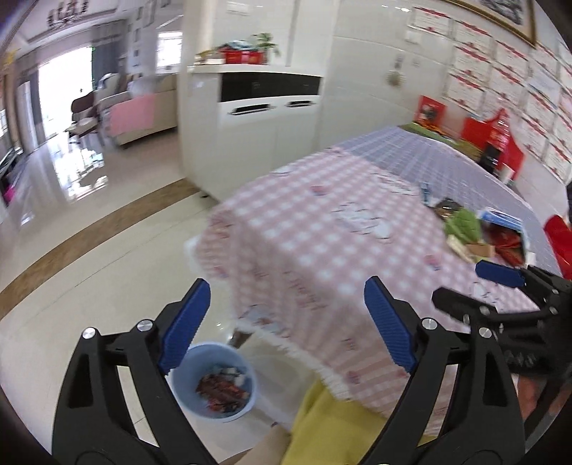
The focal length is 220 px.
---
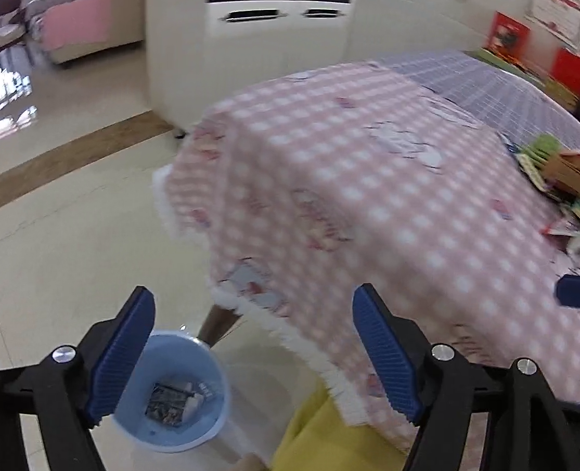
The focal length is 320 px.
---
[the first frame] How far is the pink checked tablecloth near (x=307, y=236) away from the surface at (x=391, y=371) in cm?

17.7 centimeters

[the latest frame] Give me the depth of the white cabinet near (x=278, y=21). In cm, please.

107.8 centimeters

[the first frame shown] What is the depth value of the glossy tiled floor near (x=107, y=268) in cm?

88.0 centimeters

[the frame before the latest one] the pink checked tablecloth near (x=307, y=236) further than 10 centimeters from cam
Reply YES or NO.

YES

